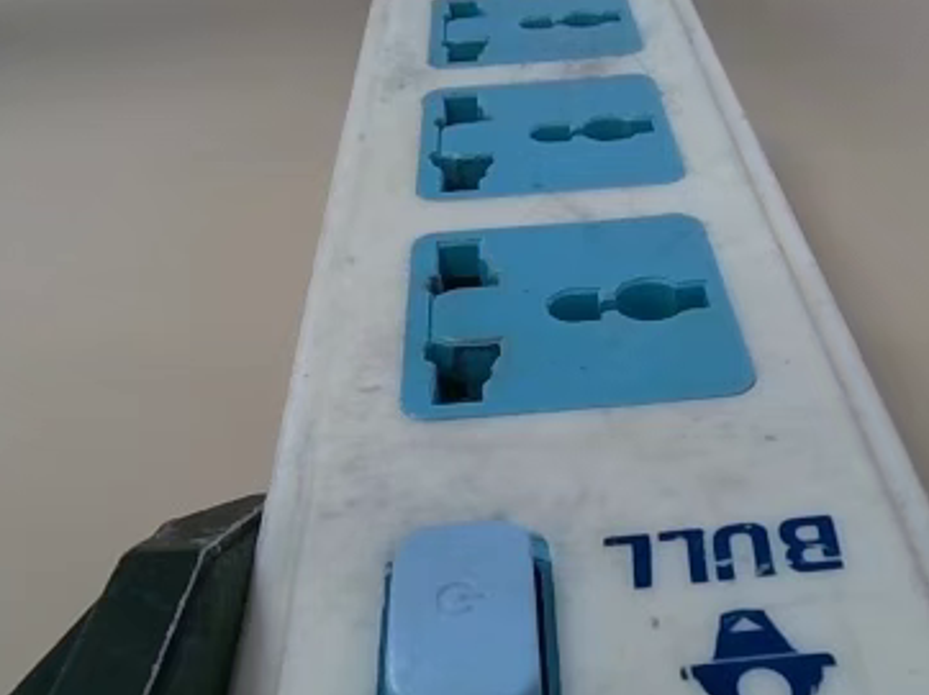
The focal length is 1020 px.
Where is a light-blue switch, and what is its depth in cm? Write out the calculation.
Pixel: (463, 680)
Opposite edges: (386, 640), (539, 629)
Apparent size = sqrt((539 - 386)**2 + (640 - 629)**2) = 153 px
Actual size ~ 1.0 cm
Depth = focal length * actual size / apparent size = 1020 * 1.0 / 153 = 6.7 cm
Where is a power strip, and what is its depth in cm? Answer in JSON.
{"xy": [624, 675], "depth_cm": 6.9}
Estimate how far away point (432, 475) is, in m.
0.08
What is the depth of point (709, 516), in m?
0.08
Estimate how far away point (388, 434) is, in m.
0.09
